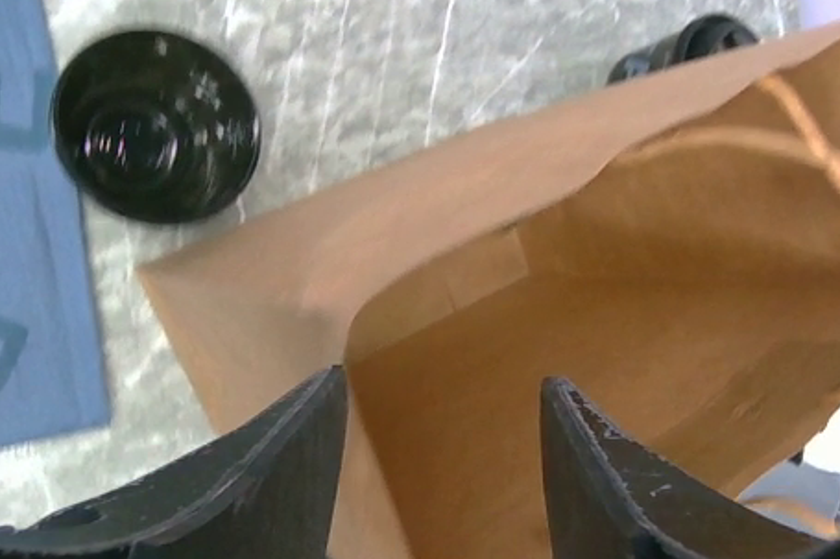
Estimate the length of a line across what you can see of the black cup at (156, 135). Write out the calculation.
Real size ~ 8.6 cm
Edges: (156, 30), (156, 222)
Size in pixels = 222 - 30 = 192 px
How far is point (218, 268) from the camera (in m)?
0.29
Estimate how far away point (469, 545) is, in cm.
24.9
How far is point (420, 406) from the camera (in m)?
0.38
